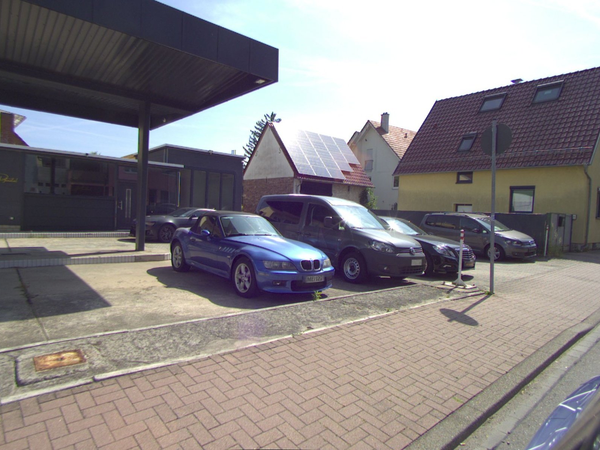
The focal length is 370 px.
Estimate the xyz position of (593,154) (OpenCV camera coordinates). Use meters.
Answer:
(12.72, -2.98, 17.22)

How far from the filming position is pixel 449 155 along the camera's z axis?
2121cm

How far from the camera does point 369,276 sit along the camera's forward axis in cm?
682

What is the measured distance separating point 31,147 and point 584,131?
75.9ft

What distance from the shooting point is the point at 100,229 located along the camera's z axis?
47.2ft

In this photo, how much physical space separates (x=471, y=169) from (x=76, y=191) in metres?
19.8

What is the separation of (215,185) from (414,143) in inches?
496

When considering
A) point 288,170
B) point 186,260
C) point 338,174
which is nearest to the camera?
point 186,260

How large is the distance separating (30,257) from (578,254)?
18435mm

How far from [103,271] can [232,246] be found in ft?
10.8

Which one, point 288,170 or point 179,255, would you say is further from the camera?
point 288,170

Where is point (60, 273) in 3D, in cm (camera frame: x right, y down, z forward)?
(-445, 87, 662)

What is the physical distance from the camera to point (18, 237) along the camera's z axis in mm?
11884

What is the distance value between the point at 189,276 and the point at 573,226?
58.2ft

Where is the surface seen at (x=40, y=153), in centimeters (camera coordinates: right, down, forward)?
(-942, -248, 1282)

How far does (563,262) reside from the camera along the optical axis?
13426mm

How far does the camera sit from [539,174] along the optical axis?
1808 centimetres

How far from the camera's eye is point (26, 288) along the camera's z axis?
208 inches

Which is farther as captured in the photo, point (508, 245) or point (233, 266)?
point (508, 245)

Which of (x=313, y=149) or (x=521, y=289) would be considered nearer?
(x=521, y=289)

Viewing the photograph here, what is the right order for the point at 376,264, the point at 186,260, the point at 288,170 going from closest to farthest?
the point at 186,260 < the point at 376,264 < the point at 288,170

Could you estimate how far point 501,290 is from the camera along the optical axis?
785 centimetres

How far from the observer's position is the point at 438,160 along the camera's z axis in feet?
70.9
